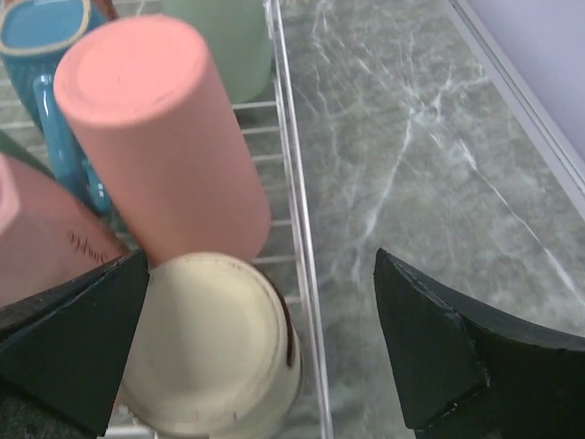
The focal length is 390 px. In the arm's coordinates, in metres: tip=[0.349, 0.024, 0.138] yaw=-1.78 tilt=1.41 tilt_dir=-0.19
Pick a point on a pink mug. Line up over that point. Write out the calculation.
Pink mug: pixel (20, 238)
Where the gripper would land: (258, 264)
Error right in the image ≈ -0.087 m
Error up in the image ≈ 0.005 m
Image right, in the arm's axes = (cos(yaw), sin(yaw)) = (cos(-1.78), sin(-1.78)) = (-0.208, -0.978)
Image up, in the arm's axes = (-sin(yaw), cos(yaw)) = (0.978, -0.208)
Move = error right · image right + error up · image up = -0.087 · (-0.208, -0.978) + 0.005 · (0.978, -0.208) = (0.023, 0.084) m
Goal = tip + move = (0.349, 0.024) + (0.023, 0.084) = (0.372, 0.108) m
Distance to move = √(0.023² + 0.084²) = 0.087 m
Lined up before moving (within 0.02 m)? 0.087 ≥ 0.02, so no
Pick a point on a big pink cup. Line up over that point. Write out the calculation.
Big pink cup: pixel (140, 94)
Where the gripper would land: (258, 264)
Error right in the image ≈ -0.037 m
Error up in the image ≈ 0.044 m
Image right, in the arm's axes = (cos(yaw), sin(yaw)) = (cos(-1.78), sin(-1.78)) = (-0.208, -0.978)
Image up, in the arm's axes = (-sin(yaw), cos(yaw)) = (0.978, -0.208)
Move = error right · image right + error up · image up = -0.037 · (-0.208, -0.978) + 0.044 · (0.978, -0.208) = (0.051, 0.027) m
Goal = tip + move = (0.349, 0.024) + (0.051, 0.027) = (0.400, 0.051) m
Distance to move = √(0.051² + 0.027²) = 0.058 m
Lined up before moving (within 0.02 m)? 0.058 ≥ 0.02, so no
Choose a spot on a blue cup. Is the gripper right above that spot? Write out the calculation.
Blue cup: pixel (38, 27)
Where the gripper would land: (258, 264)
Error right in the image ≈ -0.116 m
Error up in the image ≈ 0.126 m
Image right, in the arm's axes = (cos(yaw), sin(yaw)) = (cos(-1.78), sin(-1.78)) = (-0.208, -0.978)
Image up, in the arm's axes = (-sin(yaw), cos(yaw)) = (0.978, -0.208)
Move = error right · image right + error up · image up = -0.116 · (-0.208, -0.978) + 0.126 · (0.978, -0.208) = (0.147, 0.087) m
Goal = tip + move = (0.349, 0.024) + (0.147, 0.087) = (0.496, 0.111) m
Distance to move = √(0.147² + 0.087²) = 0.171 m
Lined up (within 0.02 m)? 0.171 ≥ 0.02, so no
